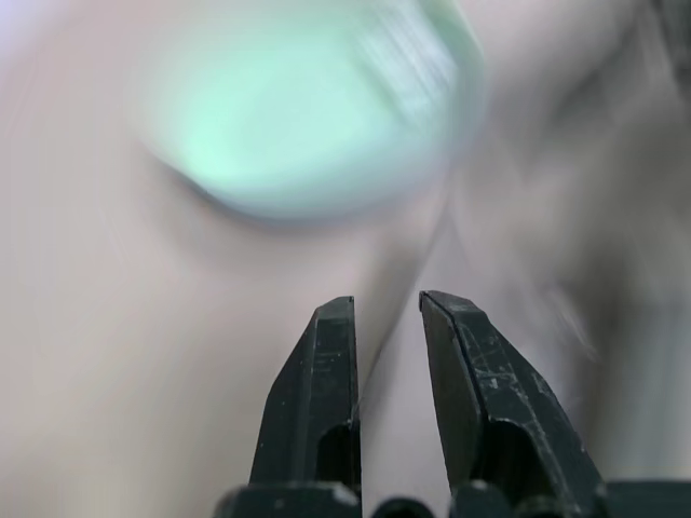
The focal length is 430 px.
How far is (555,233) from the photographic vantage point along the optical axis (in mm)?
187

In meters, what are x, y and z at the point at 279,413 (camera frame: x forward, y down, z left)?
(0.066, 0.024, 0.010)

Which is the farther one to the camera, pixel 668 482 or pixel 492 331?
pixel 492 331

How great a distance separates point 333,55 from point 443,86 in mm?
80

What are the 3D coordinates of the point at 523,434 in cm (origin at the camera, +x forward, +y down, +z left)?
(6.1, 2.5, -2.5)

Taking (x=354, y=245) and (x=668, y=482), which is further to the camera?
(x=354, y=245)

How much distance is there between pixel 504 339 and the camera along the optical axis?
0.252 ft

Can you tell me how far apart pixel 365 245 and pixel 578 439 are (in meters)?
0.160

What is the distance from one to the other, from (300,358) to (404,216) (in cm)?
15.3

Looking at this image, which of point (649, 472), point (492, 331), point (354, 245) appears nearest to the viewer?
point (492, 331)

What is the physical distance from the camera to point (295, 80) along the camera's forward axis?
0.278 m

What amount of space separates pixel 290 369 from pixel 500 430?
0.114 ft

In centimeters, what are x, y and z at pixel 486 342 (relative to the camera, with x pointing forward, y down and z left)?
(7.6, 1.5, -2.5)

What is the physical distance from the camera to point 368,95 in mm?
258

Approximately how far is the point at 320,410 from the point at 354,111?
0.222 m

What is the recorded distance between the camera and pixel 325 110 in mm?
261

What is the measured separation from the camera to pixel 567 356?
153 millimetres

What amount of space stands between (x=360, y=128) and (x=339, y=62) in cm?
5.9

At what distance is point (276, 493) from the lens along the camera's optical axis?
0.175ft

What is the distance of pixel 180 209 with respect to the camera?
0.250m

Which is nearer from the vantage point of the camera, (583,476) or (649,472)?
(583,476)

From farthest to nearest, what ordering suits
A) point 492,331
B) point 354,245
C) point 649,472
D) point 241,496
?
point 354,245
point 649,472
point 492,331
point 241,496

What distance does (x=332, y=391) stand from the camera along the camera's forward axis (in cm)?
6.7
